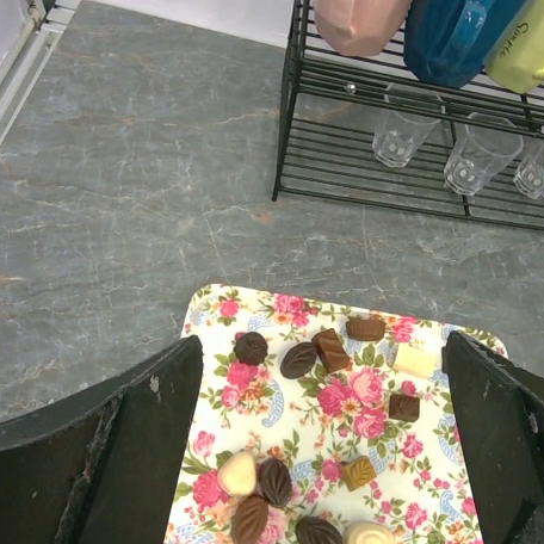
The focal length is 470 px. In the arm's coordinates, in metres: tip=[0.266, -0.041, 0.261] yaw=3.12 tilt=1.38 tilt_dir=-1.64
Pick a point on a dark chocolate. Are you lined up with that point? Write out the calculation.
Dark chocolate: at (317, 536)
Spot straight below the gripper: (259, 461)
Offset right in the image ≈ 0.046 m
Offset up in the image ≈ -0.052 m
Image right, in the arm's axes = (cos(yaw), sin(yaw)) = (cos(3.12), sin(3.12)) = (-1.000, 0.022)
Image up, in the arm's axes = (-sin(yaw), cos(yaw)) = (-0.022, -1.000)
Move = offset right · image right + offset up · image up = 0.046 · (-1.000, 0.022) + (-0.052) · (-0.022, -1.000) = (-0.045, 0.053) m
Goal = tip + move = (0.266, -0.041) + (-0.045, 0.053) = (0.221, 0.012) m
Length of the move = √((-0.045)² + 0.053²) = 0.070 m
Lined up (within 0.02 m)? 0.070 ≥ 0.02, so no
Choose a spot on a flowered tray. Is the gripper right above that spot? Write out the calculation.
Flowered tray: at (315, 422)
Spot straight below the gripper: (259, 461)
Offset right in the image ≈ 0.044 m
Offset up in the image ≈ 0.032 m
Image right, in the arm's axes = (cos(yaw), sin(yaw)) = (cos(3.12), sin(3.12)) = (-1.000, 0.022)
Image up, in the arm's axes = (-sin(yaw), cos(yaw)) = (-0.022, -1.000)
Move = offset right · image right + offset up · image up = 0.044 · (-1.000, 0.022) + 0.032 · (-0.022, -1.000) = (-0.045, -0.031) m
Goal = tip + move = (0.266, -0.041) + (-0.045, -0.031) = (0.221, -0.072) m
Length of the move = √((-0.045)² + (-0.031)²) = 0.055 m
Lined up (within 0.02 m)? 0.055 ≥ 0.02, so no
